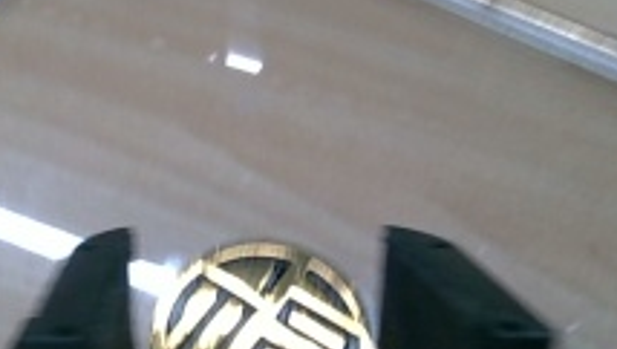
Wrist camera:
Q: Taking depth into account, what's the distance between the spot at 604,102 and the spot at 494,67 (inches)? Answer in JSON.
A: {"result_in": 1.1}
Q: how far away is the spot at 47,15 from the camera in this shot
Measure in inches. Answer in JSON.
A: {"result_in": 6.6}
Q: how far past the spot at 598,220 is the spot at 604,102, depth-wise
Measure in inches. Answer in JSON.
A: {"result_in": 0.9}
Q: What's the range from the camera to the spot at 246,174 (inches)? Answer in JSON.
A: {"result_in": 5.7}
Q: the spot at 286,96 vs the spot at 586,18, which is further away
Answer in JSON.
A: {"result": "spot at 586,18"}
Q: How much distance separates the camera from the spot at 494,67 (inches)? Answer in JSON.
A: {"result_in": 7.0}
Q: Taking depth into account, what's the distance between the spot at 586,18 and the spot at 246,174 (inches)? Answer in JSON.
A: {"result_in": 4.4}
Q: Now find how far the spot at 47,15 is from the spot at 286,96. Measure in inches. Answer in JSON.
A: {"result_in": 2.8}
